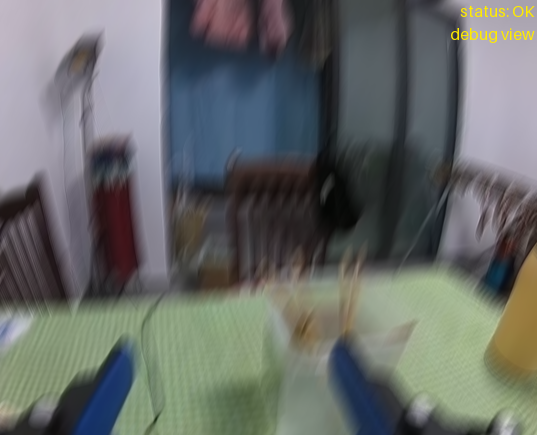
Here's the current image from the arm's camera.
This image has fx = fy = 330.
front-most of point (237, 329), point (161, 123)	point (237, 329)
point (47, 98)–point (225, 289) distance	5.0 ft
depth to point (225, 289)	6.5 ft
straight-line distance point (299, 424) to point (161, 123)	5.7 ft
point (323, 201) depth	4.0 ft
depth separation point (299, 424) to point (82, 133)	3.7 ft
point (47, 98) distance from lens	4.2 ft
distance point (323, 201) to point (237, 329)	2.4 ft
